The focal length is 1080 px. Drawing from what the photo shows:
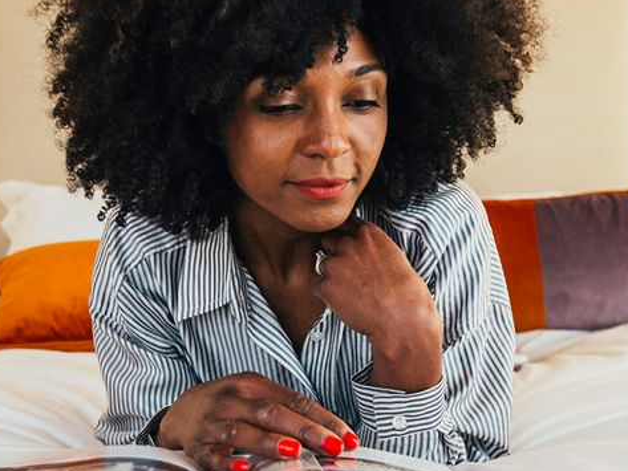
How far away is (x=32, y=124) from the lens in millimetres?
2980

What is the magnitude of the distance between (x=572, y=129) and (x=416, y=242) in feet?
6.32

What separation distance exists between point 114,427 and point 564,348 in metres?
1.04

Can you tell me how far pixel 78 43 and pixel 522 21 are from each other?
1.93 feet

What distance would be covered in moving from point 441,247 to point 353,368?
182mm

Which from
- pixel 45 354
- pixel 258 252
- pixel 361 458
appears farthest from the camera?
pixel 45 354

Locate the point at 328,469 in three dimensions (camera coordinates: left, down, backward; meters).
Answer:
(-0.01, 0.19, -0.90)

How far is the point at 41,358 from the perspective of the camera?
2003mm

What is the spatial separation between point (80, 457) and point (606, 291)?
1522mm

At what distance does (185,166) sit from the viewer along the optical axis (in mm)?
1346

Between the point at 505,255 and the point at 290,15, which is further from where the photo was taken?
the point at 505,255

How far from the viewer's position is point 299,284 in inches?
53.2

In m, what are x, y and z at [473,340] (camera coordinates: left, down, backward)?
(-0.20, 0.13, -1.34)

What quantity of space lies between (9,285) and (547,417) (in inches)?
51.4

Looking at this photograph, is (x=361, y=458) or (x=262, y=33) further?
(x=262, y=33)

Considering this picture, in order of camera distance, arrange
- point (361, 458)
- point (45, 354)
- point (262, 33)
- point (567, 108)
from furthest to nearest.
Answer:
1. point (567, 108)
2. point (45, 354)
3. point (262, 33)
4. point (361, 458)

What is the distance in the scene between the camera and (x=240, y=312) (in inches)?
50.9

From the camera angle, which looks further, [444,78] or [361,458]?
[444,78]

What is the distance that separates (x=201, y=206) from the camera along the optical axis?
1369mm

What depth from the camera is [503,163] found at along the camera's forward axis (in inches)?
123

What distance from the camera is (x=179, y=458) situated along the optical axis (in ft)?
3.34

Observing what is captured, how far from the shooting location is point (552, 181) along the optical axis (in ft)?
10.3

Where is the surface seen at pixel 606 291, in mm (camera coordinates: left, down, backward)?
(-604, 114, -2256)
